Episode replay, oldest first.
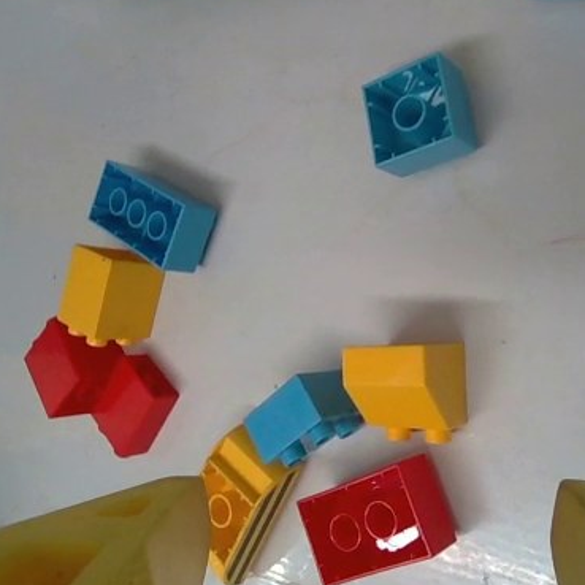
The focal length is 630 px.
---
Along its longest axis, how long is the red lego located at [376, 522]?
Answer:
5.2 cm
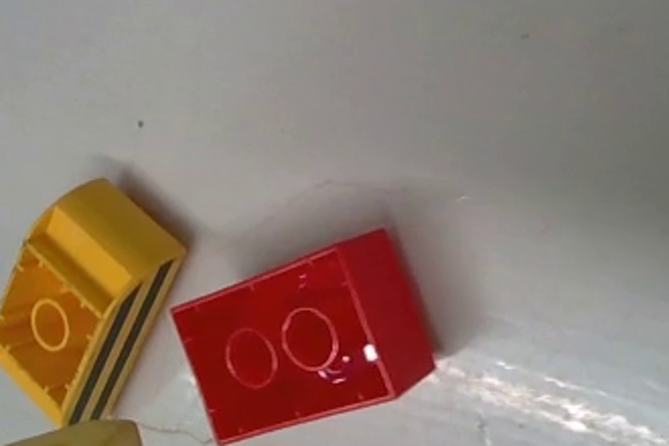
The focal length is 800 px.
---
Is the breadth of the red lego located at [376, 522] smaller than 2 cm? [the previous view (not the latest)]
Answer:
No
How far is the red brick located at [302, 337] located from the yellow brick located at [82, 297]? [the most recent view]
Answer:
6.0 cm
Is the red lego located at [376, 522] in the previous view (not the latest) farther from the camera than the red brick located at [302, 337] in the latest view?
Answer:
Yes
